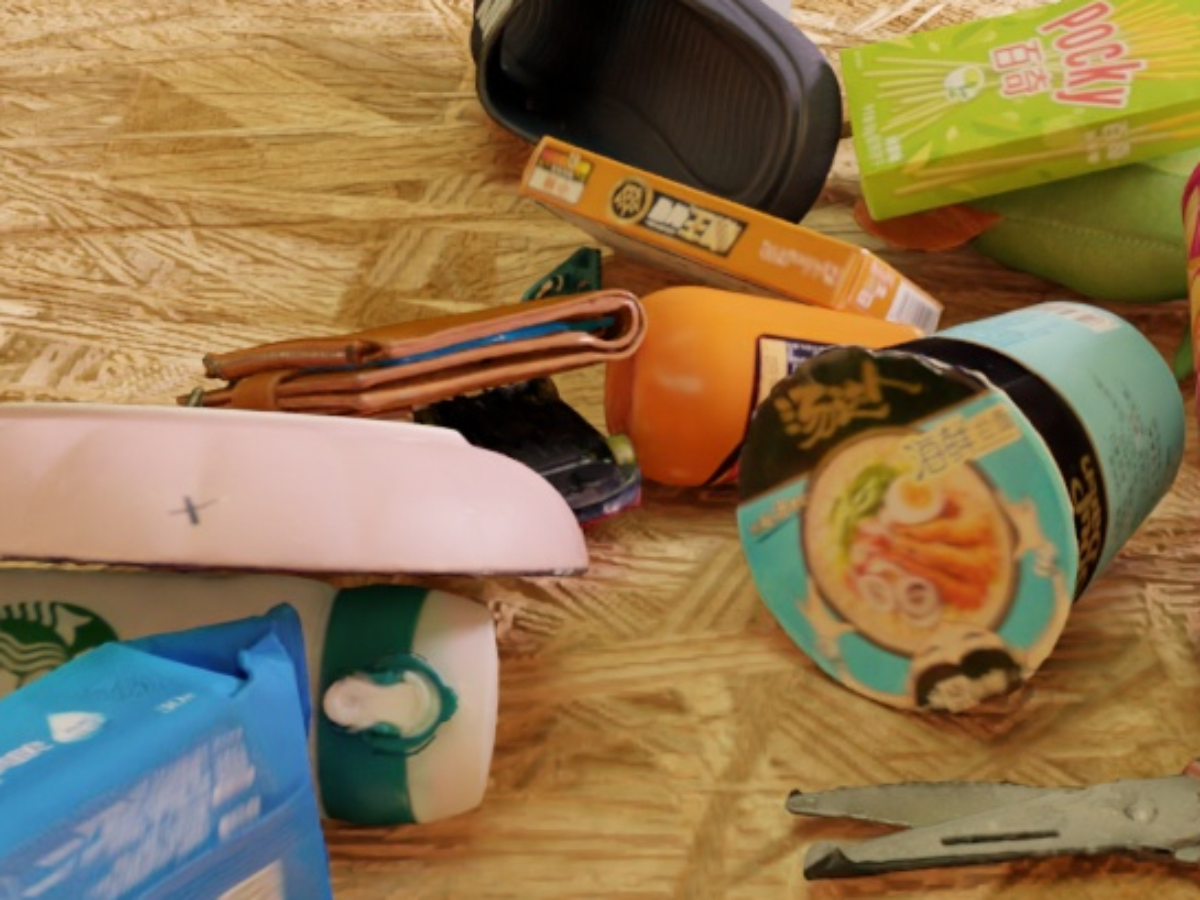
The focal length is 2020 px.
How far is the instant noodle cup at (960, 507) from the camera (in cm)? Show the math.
Endpoints: (737, 467), (1181, 467)
True span ~ 13.5 cm
Span in the image = 1181 - 737 = 444 px
Distance from the camera = focal length * true span / span in the image = 2020 * 13.5 / 444 = 61.4 cm
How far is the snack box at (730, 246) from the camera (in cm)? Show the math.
Endpoints: (522, 174), (939, 323)
True span ~ 16.7 cm
Span in the image = sqrt((939 - 522)**2 + (323 - 174)**2) = 443 px
Distance from the camera = focal length * true span / span in the image = 2020 * 16.7 / 443 = 76.1 cm
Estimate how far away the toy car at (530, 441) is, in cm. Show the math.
Endpoints: (458, 396), (636, 505)
True span ~ 6.7 cm
Span in the image = sqrt((636 - 458)**2 + (505 - 396)**2) = 209 px
Distance from the camera = focal length * true span / span in the image = 2020 * 6.7 / 209 = 64.8 cm
